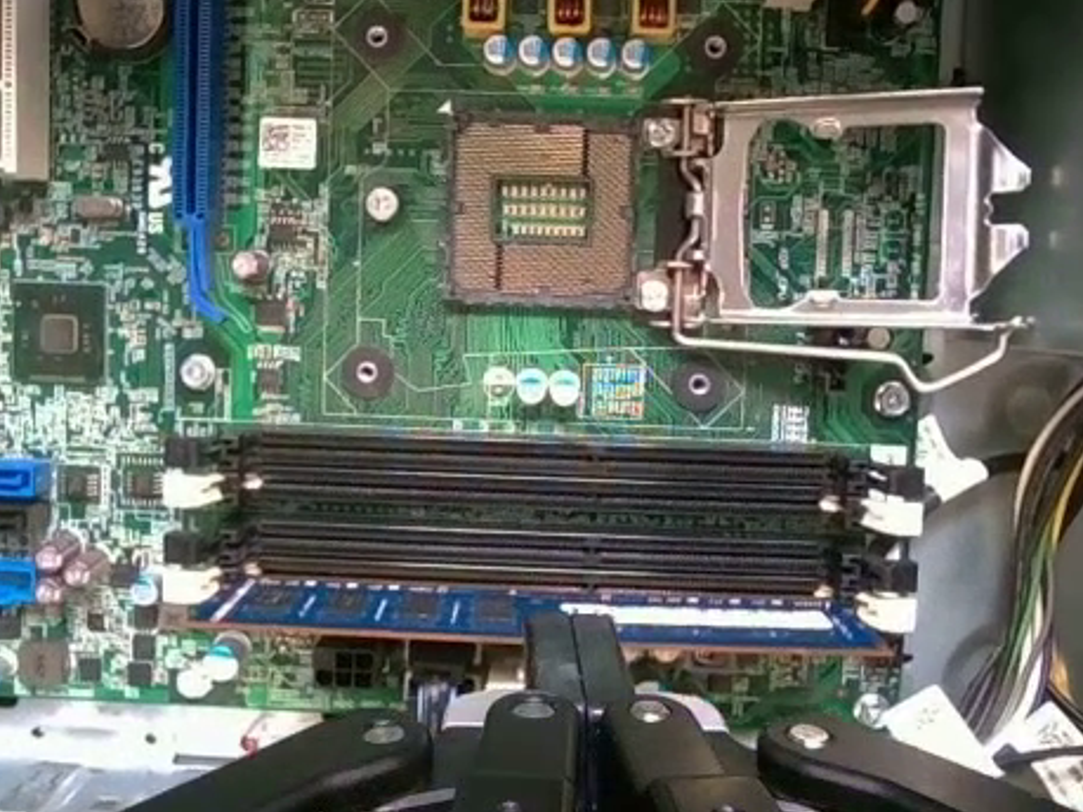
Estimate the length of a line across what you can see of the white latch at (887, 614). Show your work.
True size ≈ 1.2 cm
Edges: (857, 614), (916, 614)
Size in pixels = 916 - 857 = 59 px
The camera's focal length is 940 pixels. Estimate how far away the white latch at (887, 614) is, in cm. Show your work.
Depth = focal length * true size / size in pixels = 940 * 1.2 / 59 = 19.1 cm
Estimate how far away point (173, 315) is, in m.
0.21
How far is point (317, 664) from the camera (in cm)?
20.6
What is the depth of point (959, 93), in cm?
18.2
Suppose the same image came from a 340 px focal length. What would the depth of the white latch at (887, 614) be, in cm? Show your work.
Depth = focal length * true size / size in pixels = 340 * 1.2 / 59 = 6.9 cm
